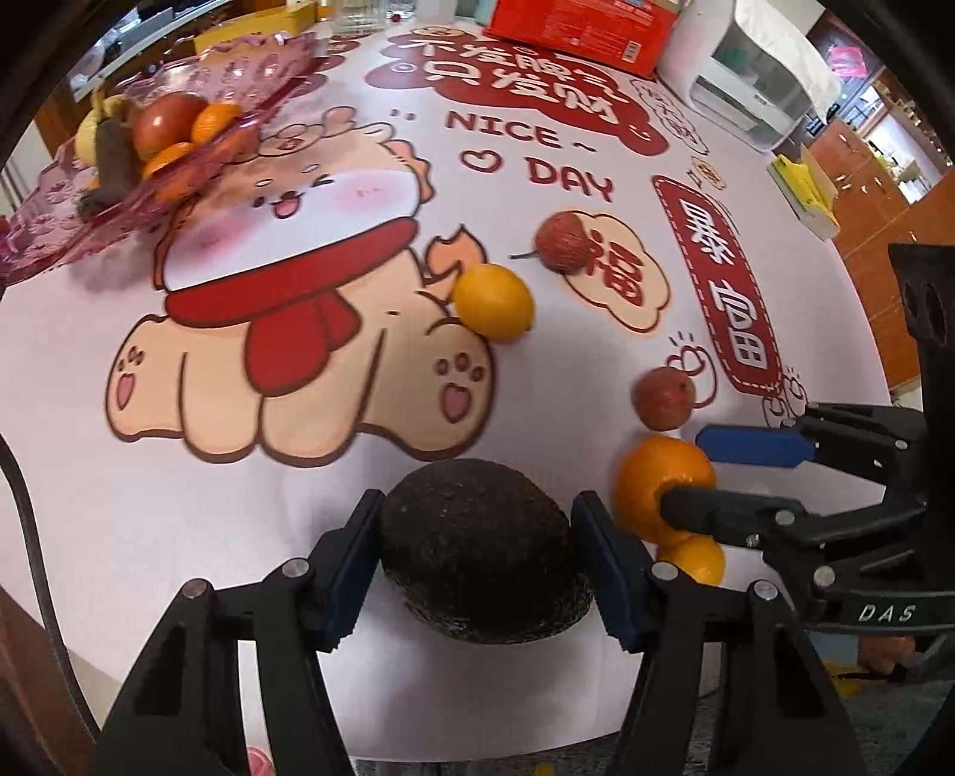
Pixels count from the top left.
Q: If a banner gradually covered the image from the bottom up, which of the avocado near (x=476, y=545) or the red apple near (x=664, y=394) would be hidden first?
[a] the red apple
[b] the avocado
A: b
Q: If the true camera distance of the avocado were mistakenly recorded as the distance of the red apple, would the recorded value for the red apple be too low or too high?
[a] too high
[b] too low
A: b
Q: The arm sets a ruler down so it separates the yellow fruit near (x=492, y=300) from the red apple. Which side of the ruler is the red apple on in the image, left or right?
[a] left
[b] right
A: b
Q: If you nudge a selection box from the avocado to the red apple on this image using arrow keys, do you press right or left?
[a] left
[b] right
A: b
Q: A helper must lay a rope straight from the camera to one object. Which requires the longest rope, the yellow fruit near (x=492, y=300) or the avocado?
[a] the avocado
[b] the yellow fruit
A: b
